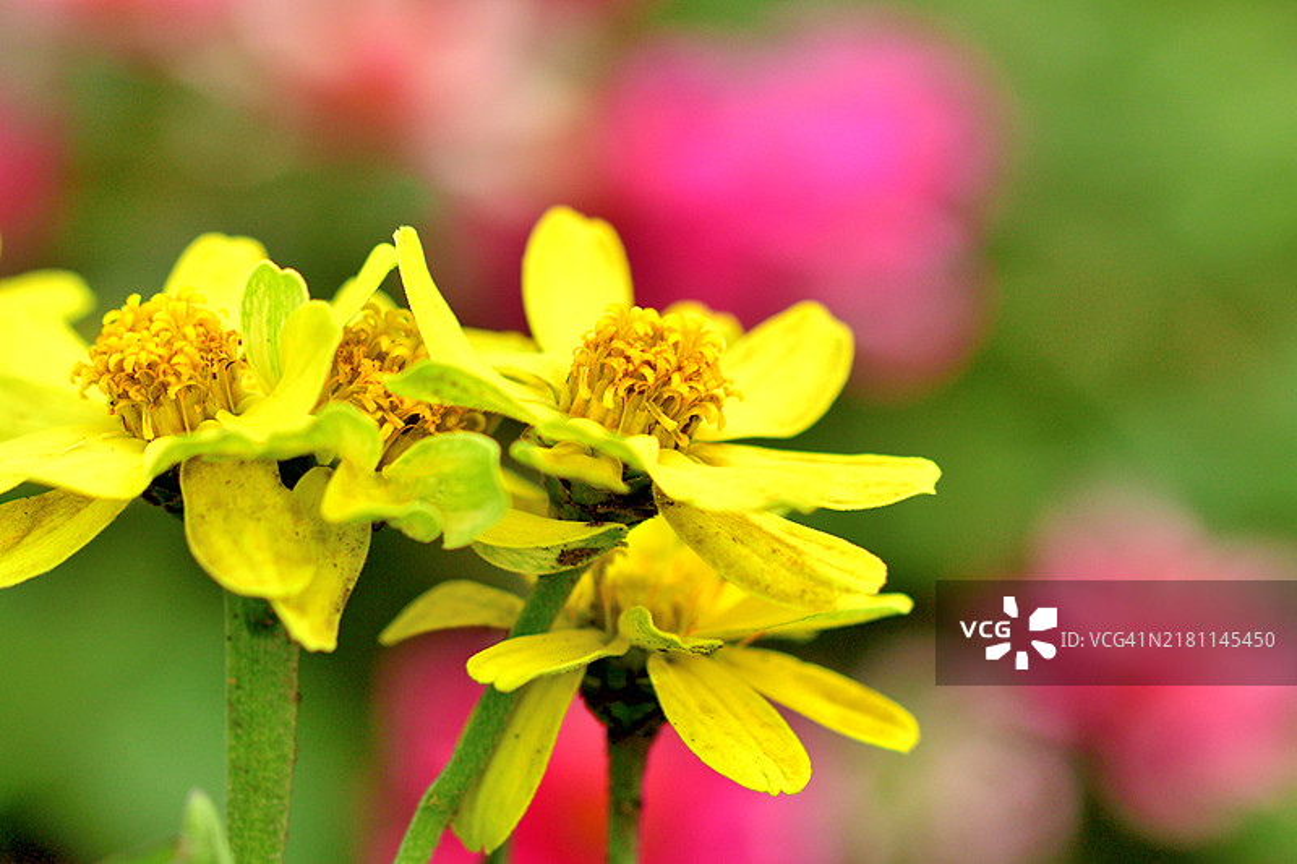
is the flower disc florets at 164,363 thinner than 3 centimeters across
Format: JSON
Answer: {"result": true}
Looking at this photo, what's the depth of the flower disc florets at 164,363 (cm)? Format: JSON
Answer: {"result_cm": 13.1}
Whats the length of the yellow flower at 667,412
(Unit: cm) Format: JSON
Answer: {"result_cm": 3.8}
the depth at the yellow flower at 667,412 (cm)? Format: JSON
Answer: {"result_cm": 14.1}
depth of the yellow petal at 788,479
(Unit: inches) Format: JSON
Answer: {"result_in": 4.9}
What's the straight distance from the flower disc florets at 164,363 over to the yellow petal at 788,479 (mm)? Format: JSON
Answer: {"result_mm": 40}
